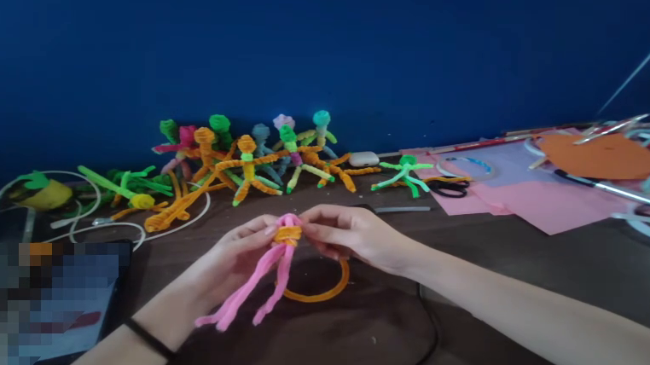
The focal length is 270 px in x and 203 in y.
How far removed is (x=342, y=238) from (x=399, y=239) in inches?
2.00

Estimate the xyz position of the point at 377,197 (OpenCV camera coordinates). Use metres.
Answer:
(0.080, 0.032, 0.421)

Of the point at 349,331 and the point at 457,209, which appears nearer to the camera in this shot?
the point at 349,331

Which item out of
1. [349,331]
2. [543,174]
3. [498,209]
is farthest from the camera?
[543,174]

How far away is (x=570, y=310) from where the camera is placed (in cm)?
20.9

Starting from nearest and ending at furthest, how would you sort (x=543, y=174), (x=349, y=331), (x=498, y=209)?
(x=349, y=331) → (x=498, y=209) → (x=543, y=174)

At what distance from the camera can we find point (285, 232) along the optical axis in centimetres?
22.8

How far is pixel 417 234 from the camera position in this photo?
355 millimetres

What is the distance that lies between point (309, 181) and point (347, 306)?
255 millimetres

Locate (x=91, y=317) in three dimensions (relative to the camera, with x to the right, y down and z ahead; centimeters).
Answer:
(-22.5, 17.3, 23.8)

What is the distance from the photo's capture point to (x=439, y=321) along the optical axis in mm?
249

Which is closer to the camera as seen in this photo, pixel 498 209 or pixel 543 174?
pixel 498 209

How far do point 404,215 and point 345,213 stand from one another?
162 mm

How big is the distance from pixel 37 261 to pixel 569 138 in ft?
2.711

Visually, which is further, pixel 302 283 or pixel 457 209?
pixel 457 209

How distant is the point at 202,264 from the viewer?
22.2 centimetres

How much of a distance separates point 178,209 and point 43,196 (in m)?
0.197

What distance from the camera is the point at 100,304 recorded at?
0.250 meters

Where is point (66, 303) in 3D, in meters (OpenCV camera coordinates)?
(-0.254, 0.158, 0.242)

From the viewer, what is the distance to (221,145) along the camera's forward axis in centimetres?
42.6

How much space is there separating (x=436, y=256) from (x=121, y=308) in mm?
313

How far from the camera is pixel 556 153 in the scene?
1.599 ft

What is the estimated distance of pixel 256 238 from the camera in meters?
0.228
